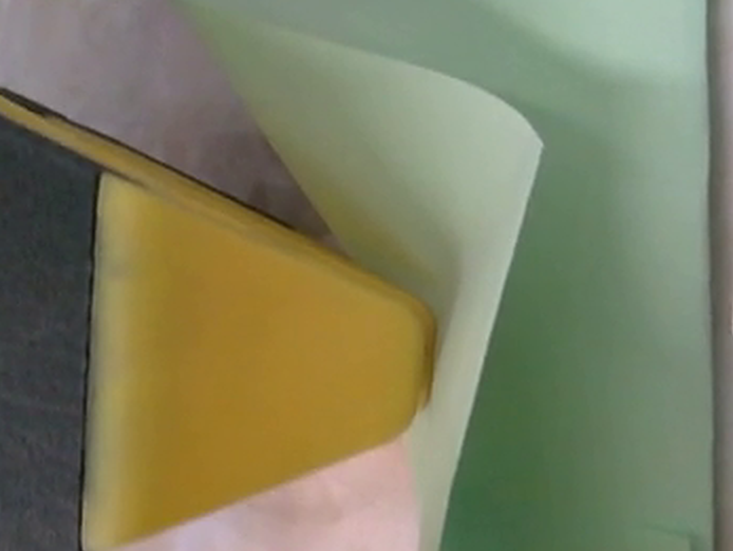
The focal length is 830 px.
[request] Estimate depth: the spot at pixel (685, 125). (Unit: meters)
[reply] Looks like 0.089 meters.
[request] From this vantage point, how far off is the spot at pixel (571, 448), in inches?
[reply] Estimated at 3.6 inches.
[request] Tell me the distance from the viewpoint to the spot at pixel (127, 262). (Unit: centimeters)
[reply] Roughly 7.4 centimeters.
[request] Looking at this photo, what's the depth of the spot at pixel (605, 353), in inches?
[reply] Depth: 3.6 inches.
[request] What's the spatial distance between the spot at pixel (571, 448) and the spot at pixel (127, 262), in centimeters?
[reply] Around 5.2 centimeters, point to point.
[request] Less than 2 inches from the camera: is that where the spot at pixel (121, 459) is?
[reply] No.
